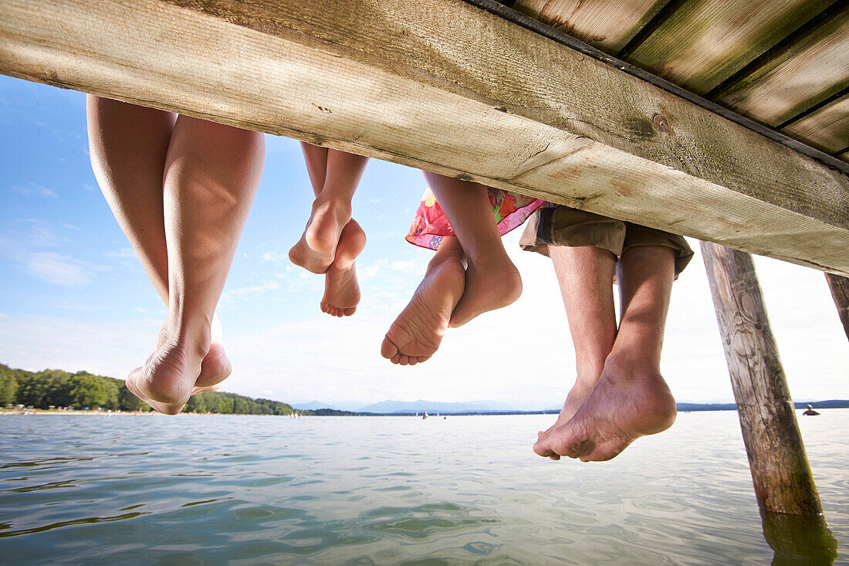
Give me the range from the camera to the khaki shorts. [centimeters] 86.0 centimeters
what is distance of point (795, 8) to the camera
[centimeters] 57.1 centimeters
So how far is the khaki shorts at (595, 234) from point (110, 64) in centimeters? 72.3 centimeters
Point (458, 25) — depth in centimeters? 49.2 centimeters
Estimate the distance between the camera and point (140, 211). [centimeters] 76.6 centimeters
